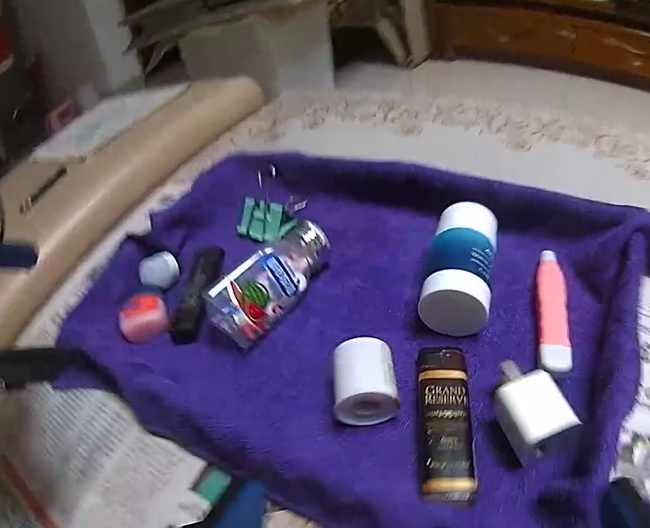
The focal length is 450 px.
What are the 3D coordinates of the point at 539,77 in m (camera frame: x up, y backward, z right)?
(0.847, -1.635, 0.842)

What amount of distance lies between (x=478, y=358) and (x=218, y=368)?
0.475 ft

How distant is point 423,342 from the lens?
8.83 inches

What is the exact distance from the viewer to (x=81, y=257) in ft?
1.354

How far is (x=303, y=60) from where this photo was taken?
5.042ft

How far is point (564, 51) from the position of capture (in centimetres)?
157.4

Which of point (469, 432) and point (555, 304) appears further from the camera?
point (555, 304)

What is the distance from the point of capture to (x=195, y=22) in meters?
1.348

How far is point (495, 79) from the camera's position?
5.437 ft

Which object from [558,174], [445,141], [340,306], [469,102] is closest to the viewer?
[340,306]

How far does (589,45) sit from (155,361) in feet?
6.452

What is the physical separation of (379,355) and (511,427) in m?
0.067

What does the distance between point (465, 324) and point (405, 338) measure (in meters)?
0.034

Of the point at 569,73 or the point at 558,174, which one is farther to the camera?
the point at 569,73

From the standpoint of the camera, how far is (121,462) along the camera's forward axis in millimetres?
221

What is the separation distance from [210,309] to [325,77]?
5.340 feet

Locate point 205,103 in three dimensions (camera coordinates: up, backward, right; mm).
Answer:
(209, -537, -160)

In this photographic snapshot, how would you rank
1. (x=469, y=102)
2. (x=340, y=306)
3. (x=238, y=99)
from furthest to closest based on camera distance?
(x=238, y=99) → (x=469, y=102) → (x=340, y=306)

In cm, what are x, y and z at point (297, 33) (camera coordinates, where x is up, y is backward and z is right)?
(82.5, -144.3, -14.0)

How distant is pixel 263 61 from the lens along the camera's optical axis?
4.748 feet

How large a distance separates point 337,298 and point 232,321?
6.4 centimetres

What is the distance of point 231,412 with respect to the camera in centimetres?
22.2
